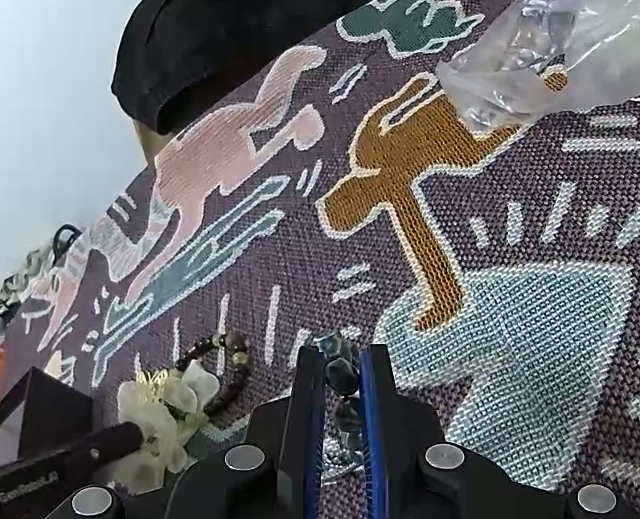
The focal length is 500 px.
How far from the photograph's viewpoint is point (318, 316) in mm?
257

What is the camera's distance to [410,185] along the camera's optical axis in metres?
0.267

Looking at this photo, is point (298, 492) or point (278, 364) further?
point (278, 364)

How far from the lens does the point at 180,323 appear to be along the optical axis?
33.9cm

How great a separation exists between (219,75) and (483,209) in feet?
1.545

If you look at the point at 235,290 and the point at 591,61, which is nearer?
the point at 591,61

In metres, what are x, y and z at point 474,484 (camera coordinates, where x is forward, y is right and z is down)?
(0.070, 0.024, 0.036)

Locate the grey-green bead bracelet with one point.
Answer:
(341, 390)

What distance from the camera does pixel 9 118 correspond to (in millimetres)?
1540

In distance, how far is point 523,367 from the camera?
6.66 inches

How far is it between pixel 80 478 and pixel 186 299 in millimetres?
180

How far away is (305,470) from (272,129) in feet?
1.221

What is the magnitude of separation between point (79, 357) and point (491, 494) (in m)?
0.444

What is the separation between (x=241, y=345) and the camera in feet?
0.916

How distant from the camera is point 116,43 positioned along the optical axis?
147.6cm

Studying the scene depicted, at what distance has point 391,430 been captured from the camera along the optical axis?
0.288 ft

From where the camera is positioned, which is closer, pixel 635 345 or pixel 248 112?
pixel 635 345

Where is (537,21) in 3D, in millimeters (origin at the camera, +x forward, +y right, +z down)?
(230, 118, -130)
